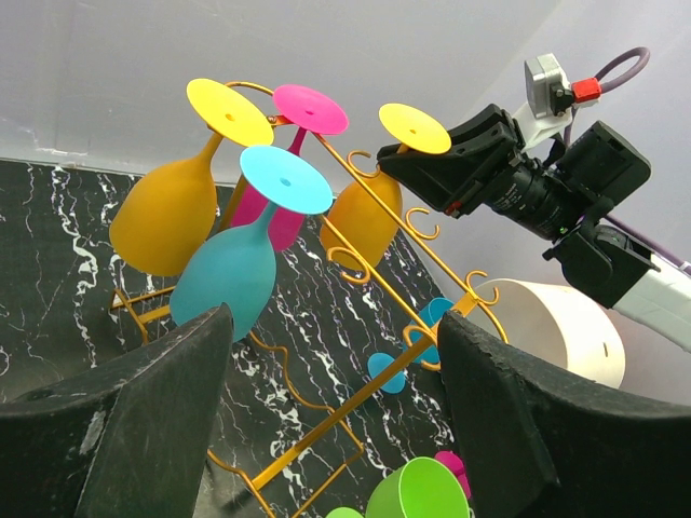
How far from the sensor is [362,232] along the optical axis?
0.45 m

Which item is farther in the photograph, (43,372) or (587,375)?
(587,375)

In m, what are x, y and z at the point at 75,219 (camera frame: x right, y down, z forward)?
(-0.372, -0.060, 0.594)

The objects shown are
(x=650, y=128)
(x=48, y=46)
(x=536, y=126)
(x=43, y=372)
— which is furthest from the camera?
(x=650, y=128)

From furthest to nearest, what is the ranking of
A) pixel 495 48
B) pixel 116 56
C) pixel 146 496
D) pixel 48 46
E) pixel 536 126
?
1. pixel 495 48
2. pixel 116 56
3. pixel 48 46
4. pixel 536 126
5. pixel 146 496

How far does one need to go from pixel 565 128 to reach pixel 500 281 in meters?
0.34

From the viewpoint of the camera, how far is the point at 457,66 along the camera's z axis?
869mm

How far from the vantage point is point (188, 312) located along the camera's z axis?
1.166 feet

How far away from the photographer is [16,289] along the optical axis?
0.49m

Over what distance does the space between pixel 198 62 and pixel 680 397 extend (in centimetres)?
93.3

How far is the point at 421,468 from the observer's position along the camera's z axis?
17.02 inches

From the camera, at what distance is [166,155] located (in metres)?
0.75

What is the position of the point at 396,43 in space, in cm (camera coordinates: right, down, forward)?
(10.9, -40.2, 77.4)

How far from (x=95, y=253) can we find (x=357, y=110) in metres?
0.56

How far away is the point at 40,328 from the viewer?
18.78 inches

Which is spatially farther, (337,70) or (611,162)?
(337,70)

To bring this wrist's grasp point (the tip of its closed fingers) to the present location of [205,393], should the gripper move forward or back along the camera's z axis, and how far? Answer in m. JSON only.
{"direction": "back", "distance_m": 0.029}

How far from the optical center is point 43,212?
0.58 m

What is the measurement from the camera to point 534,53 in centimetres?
86.3

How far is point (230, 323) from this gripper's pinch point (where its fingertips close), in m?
0.04

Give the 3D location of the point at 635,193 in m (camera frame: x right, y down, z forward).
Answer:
(0.510, -0.117, 0.715)

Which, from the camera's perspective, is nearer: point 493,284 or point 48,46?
point 48,46

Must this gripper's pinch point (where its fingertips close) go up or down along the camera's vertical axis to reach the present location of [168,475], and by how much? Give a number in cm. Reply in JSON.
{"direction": "down", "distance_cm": 3.0}

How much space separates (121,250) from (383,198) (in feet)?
0.82

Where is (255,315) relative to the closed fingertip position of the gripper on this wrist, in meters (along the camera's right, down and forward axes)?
(-0.071, 0.029, 0.226)

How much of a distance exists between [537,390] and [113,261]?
0.61m
